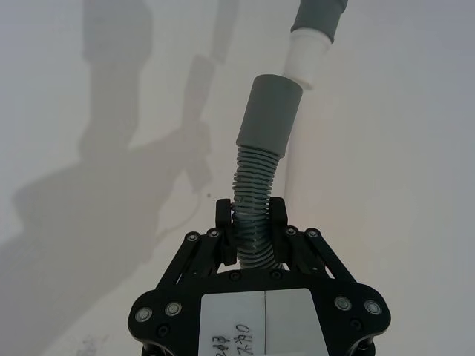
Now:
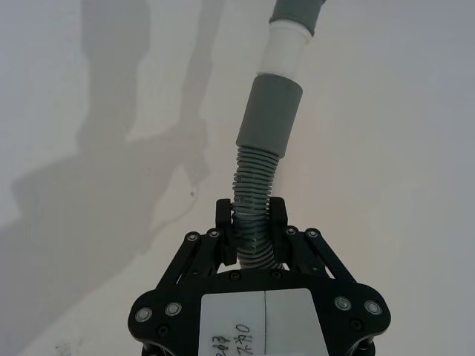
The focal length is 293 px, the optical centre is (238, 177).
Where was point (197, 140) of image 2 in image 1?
[200, 146]
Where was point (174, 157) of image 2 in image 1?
[179, 163]
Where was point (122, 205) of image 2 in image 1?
[131, 209]
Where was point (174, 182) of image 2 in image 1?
[179, 187]
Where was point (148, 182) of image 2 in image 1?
[154, 187]
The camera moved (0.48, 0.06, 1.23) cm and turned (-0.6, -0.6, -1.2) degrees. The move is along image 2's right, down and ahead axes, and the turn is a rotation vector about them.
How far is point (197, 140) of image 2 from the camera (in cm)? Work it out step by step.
In image 1: (200, 146)
Lens distortion: small
Without the rotation = (200, 146) rotated by (0.6, 0.6, 1.2) degrees = (204, 142)
Disparity in x = 204 − 197 = 7 px, too small to triangulate
Estimated depth ≈ 28.1 cm
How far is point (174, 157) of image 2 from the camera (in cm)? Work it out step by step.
In image 1: (179, 163)
Lens distortion: small
Without the rotation = (179, 163) rotated by (0.6, 0.6, 1.2) degrees = (182, 159)
Disparity in x = 182 − 174 = 8 px, too small to triangulate
Estimated depth ≈ 26.6 cm
